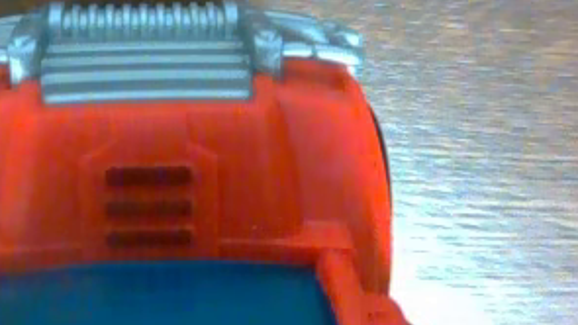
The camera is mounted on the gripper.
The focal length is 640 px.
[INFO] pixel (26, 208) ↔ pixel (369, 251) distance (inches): 1.6
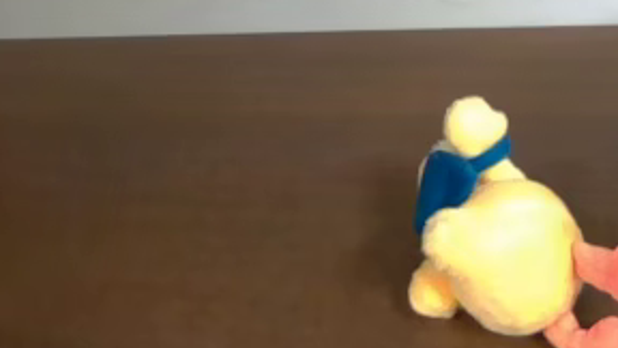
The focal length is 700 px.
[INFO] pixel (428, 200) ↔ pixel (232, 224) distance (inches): 5.0
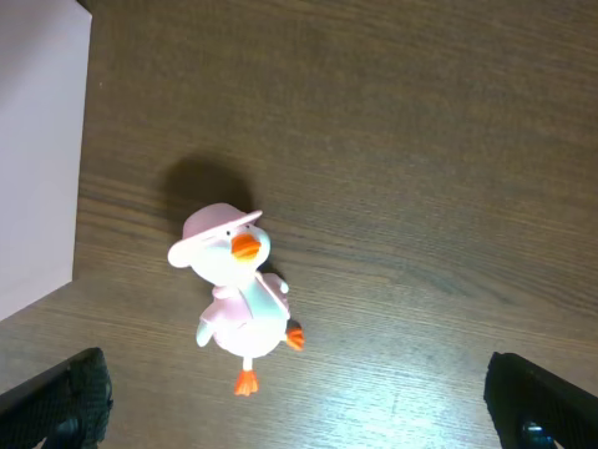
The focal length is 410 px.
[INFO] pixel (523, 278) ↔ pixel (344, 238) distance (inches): 5.9
